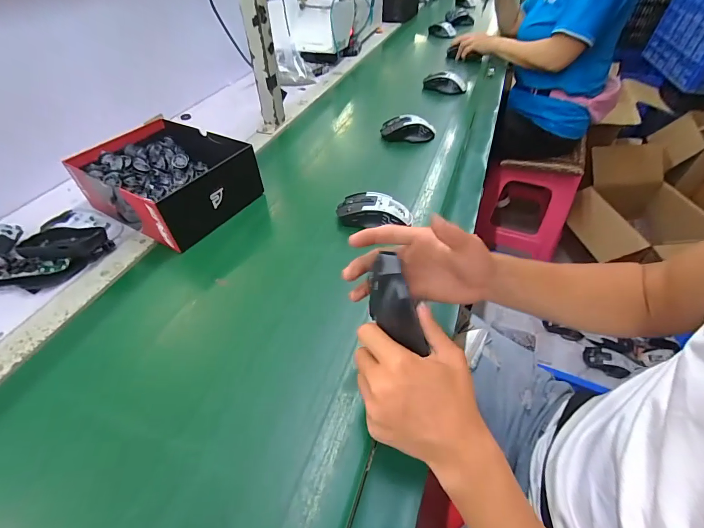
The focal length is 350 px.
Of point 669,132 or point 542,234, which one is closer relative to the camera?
point 542,234

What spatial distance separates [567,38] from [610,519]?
3.525ft

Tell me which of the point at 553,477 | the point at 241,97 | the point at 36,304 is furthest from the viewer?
the point at 241,97

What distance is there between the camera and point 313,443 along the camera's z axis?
0.33 m

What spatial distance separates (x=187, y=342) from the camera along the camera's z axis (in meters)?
0.41

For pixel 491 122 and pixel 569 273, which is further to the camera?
pixel 491 122

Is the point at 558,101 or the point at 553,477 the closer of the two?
the point at 553,477

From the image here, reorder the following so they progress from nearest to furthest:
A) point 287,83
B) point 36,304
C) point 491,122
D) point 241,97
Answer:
1. point 36,304
2. point 491,122
3. point 241,97
4. point 287,83

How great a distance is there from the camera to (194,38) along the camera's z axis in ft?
2.93

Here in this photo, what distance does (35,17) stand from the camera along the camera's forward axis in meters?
0.64

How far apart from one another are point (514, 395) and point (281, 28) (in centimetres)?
118.4

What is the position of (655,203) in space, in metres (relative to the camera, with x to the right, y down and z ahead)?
(1.240, -0.247, 1.422)

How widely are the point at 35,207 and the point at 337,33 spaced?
101.6 cm

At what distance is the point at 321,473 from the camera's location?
31.4cm

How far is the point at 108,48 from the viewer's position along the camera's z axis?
0.77 meters

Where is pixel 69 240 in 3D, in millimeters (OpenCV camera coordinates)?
(-412, -34, 507)

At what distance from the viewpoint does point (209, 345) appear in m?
0.41

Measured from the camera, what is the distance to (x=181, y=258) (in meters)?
0.50

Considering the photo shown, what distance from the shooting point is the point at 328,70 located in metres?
1.05

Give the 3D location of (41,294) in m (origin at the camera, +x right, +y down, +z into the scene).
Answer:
(-0.414, 0.041, 0.463)

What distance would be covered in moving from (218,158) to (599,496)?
694mm

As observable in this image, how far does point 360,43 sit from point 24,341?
1297mm
